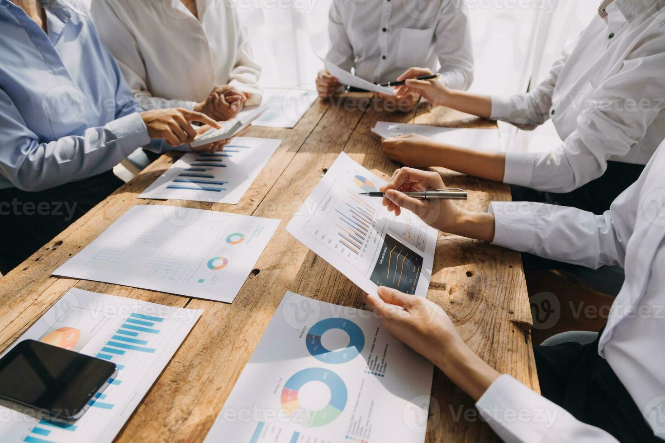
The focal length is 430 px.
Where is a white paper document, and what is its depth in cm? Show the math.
Location: (175, 250)
Edge pixels: (53, 272), (264, 246)
Size in the image = √((264 − 53)² + (272 − 246)²) = 213 px
Real size ≈ 27.7 cm
Distance from the camera = focal length × real size ÷ size in the image = 430 × 27.7 ÷ 213 = 55.9 cm
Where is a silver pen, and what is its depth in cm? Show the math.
Location: (429, 195)
Edge pixels: (358, 195), (466, 193)
Size in the image = √((466 − 358)² + (195 − 193)²) = 108 px
Real size ≈ 14.2 cm
Distance from the camera = focal length × real size ÷ size in the image = 430 × 14.2 ÷ 108 = 56.5 cm
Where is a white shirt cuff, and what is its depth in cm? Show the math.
Location: (514, 224)
Edge pixels: (503, 201), (525, 252)
Size in the image = √((525 − 503)² + (252 − 201)²) = 56 px
Real size ≈ 7.3 cm
Distance from the camera = focal length × real size ÷ size in the image = 430 × 7.3 ÷ 56 = 56.1 cm
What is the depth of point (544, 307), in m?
0.793
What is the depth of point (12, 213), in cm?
77.9
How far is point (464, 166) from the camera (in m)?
0.690
